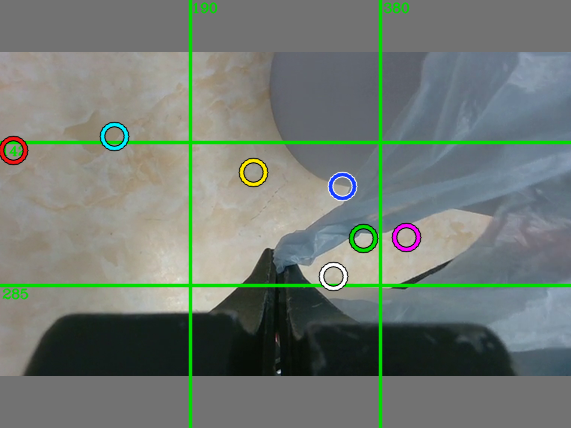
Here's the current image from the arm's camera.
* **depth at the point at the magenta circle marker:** 41.0 centimeters
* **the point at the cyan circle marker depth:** 26.0 centimeters
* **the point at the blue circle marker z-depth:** 35.9 centimeters
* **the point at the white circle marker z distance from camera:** 37.0 centimeters
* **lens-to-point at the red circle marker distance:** 23.3 centimeters
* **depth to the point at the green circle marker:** 38.2 centimeters
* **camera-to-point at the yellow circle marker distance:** 31.5 centimeters
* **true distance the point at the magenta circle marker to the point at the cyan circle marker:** 34.2 centimeters
